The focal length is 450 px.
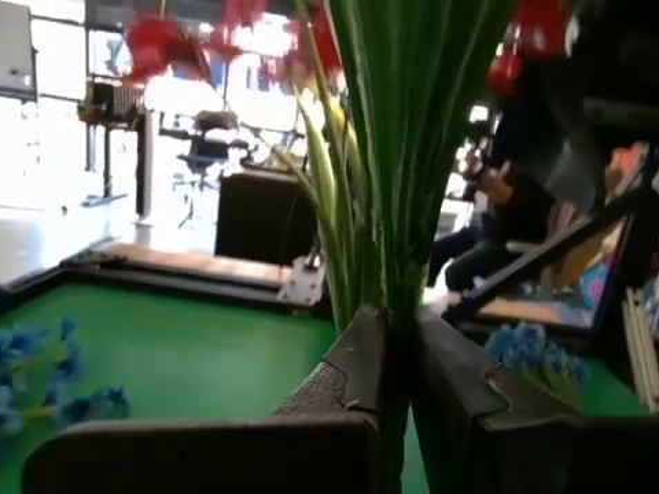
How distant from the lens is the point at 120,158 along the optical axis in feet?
12.77

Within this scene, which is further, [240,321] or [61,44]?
[61,44]

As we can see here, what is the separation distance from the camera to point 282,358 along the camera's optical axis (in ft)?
1.57

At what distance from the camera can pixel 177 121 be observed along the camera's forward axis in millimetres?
3636

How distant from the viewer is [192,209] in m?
3.75

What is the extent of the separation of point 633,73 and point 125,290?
58.6 cm

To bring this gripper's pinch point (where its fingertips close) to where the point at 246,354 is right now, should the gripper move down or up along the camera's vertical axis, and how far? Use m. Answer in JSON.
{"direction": "down", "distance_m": 0.095}

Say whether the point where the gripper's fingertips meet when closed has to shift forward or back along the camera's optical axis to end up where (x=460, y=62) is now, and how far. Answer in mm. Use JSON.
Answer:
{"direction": "back", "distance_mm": 27}

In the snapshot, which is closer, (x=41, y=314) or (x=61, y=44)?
(x=41, y=314)

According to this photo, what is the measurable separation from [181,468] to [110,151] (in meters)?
4.33

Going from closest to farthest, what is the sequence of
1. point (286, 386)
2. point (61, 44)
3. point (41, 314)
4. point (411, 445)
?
point (411, 445) → point (286, 386) → point (41, 314) → point (61, 44)

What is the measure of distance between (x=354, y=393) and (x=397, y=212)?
0.132 ft

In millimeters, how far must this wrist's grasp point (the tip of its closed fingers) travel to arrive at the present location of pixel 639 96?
201

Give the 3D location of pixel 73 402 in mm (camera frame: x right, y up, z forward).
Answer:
(-196, -120, 350)

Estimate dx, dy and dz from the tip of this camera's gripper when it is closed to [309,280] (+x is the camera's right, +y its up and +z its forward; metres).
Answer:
(-0.045, -0.030, 0.552)

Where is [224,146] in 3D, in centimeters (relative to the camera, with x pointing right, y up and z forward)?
(-85.0, 82.3, 369.3)

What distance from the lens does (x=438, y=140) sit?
3.38 inches

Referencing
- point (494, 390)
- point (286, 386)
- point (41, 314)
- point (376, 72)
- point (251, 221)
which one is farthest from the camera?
point (251, 221)

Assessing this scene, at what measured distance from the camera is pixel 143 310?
54.7 centimetres

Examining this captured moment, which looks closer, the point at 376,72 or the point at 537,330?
the point at 376,72

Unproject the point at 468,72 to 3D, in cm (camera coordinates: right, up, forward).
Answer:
(2.6, 3.3, 8.3)

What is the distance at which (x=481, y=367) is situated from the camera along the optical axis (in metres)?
0.07

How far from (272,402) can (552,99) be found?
0.33 metres

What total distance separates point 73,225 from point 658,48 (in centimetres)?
390.5

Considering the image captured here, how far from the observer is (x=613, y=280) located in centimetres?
55.0

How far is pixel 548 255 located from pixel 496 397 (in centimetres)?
54.6

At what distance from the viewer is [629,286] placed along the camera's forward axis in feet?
1.79
